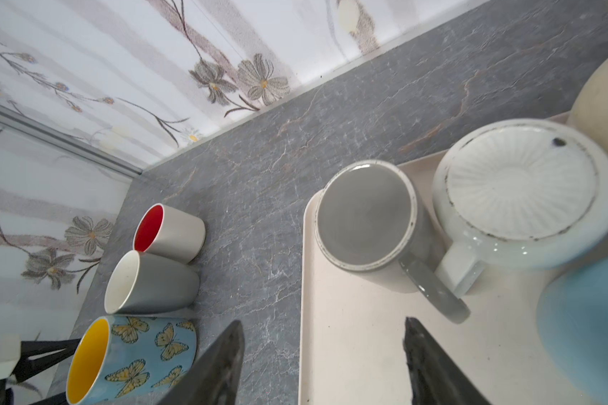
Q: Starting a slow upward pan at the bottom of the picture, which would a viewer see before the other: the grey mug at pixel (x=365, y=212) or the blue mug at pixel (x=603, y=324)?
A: the blue mug
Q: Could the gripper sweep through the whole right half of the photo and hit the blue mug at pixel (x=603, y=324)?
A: yes
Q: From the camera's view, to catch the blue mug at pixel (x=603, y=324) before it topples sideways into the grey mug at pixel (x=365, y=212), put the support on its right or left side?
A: left
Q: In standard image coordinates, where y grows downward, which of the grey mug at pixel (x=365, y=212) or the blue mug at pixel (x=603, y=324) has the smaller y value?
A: the grey mug
